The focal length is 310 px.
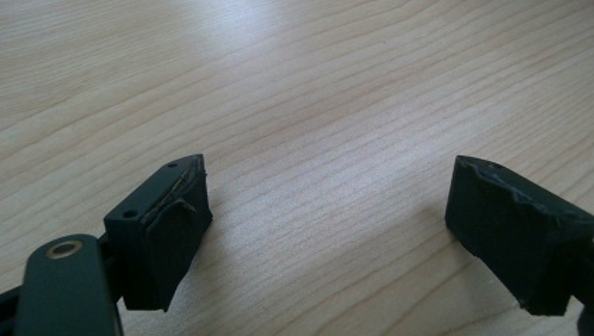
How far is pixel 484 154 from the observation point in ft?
0.37

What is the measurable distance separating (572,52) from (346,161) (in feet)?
0.39

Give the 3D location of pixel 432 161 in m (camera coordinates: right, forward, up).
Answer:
(0.049, 0.110, 0.002)

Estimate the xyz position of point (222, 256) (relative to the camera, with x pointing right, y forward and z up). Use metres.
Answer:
(-0.024, 0.096, -0.028)

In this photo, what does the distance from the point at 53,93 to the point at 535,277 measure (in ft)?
0.56

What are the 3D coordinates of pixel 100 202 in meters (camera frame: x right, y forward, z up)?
(-0.068, 0.104, -0.012)

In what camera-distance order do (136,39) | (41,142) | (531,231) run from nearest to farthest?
1. (531,231)
2. (41,142)
3. (136,39)

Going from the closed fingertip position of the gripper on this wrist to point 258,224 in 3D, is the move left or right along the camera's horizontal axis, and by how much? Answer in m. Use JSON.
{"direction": "left", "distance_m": 0.023}

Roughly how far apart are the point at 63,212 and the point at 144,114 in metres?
0.04

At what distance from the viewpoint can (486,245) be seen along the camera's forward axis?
7.5 cm

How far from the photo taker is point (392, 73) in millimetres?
129

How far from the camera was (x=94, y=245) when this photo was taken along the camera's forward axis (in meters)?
0.06

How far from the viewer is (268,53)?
134mm

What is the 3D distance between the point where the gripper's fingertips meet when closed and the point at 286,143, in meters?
0.02

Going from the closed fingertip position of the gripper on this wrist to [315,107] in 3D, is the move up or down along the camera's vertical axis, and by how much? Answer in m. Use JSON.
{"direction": "up", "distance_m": 0.026}

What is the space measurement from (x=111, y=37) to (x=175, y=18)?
30mm

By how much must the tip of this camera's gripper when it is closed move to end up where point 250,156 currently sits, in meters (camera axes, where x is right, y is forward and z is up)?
(-0.027, 0.000, 0.006)

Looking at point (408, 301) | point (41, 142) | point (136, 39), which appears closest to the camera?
point (408, 301)

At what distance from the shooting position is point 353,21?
14.4 centimetres

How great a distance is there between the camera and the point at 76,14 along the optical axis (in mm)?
147

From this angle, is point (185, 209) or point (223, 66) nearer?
point (185, 209)

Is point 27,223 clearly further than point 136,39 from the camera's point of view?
No

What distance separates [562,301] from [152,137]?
0.13 m

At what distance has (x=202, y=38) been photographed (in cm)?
13.9

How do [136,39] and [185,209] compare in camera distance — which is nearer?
[185,209]

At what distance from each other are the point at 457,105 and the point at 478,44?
39 mm

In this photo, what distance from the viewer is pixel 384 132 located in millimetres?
116
